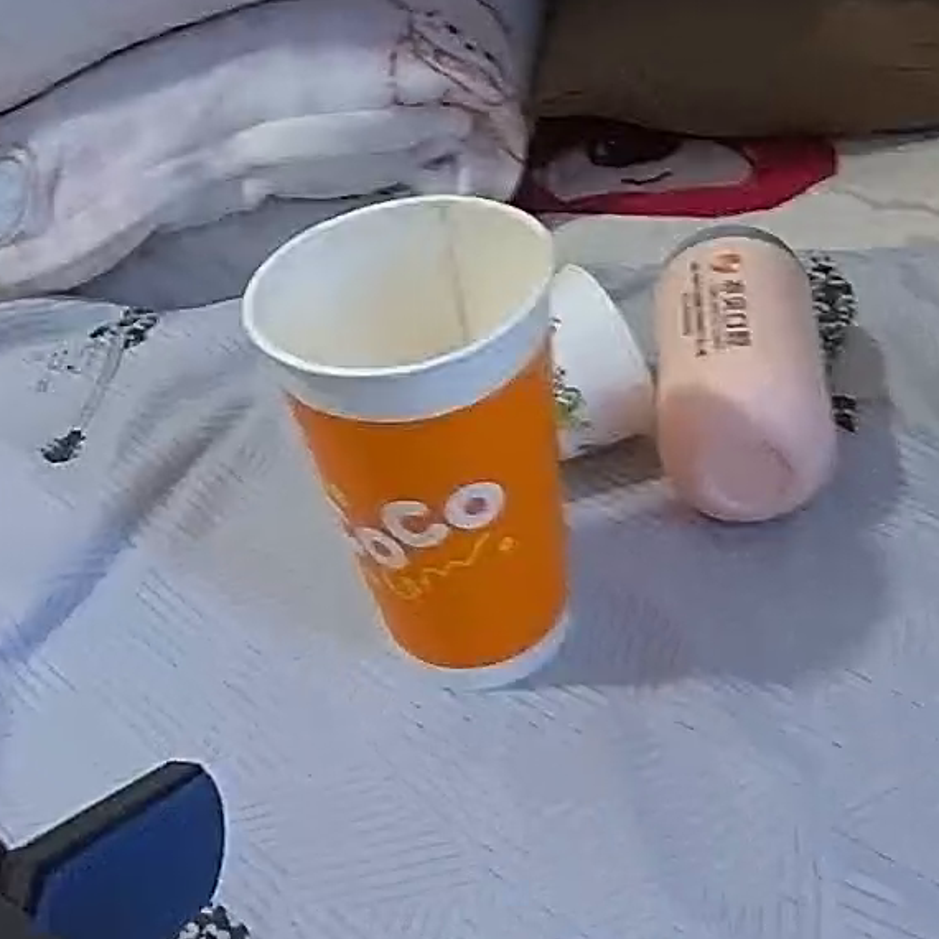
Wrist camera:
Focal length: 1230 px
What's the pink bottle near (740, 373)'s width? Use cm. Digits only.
5.7
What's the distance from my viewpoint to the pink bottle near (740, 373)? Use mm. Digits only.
398
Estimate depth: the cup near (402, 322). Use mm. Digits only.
363
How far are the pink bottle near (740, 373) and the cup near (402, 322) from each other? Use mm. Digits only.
111
